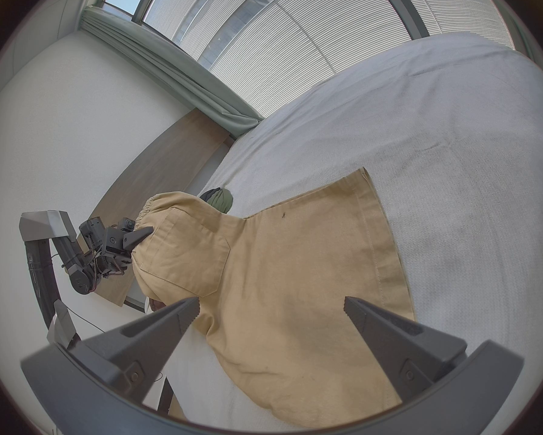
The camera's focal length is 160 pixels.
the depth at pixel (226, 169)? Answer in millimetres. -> Around 806 mm.
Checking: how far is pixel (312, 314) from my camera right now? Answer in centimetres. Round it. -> 14 cm or so.
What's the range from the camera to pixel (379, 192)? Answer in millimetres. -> Close to 160 mm.
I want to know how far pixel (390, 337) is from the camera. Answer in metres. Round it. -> Close to 0.05 m.
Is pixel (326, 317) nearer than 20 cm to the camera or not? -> yes
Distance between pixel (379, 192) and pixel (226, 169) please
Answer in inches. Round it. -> approx 31 in
